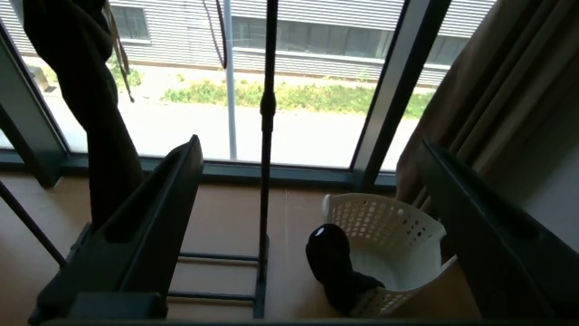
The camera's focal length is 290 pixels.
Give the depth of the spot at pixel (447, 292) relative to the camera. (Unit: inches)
46.1
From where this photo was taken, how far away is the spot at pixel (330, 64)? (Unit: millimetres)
1359
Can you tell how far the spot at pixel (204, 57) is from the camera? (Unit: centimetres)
130.2
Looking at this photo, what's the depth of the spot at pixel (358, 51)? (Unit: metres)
1.330
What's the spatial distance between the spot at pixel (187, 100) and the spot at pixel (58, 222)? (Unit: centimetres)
77.8
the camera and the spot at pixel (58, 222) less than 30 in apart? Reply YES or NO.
NO.
